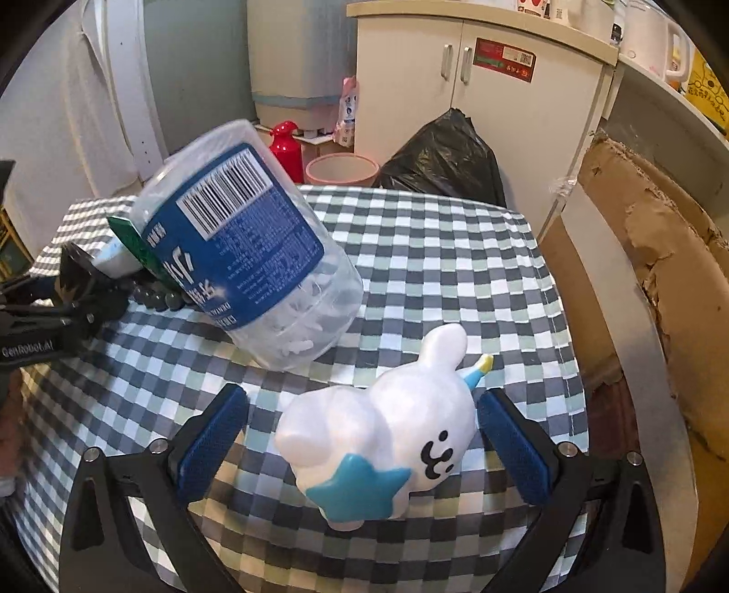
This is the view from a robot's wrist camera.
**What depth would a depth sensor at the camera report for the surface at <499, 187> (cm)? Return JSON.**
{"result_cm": 52.1}

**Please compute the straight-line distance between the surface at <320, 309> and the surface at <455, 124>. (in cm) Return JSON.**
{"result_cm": 63.0}

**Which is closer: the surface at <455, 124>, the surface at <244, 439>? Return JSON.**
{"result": "surface at <244, 439>"}

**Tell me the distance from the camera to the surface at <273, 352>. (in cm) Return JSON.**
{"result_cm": 10.0}

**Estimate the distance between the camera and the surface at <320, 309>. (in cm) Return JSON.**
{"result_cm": 9.9}

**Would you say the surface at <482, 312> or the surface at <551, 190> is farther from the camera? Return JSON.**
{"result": "surface at <551, 190>"}

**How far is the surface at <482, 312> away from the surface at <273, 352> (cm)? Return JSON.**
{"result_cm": 10.6}

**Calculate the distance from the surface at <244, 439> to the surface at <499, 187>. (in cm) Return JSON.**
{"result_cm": 62.5}

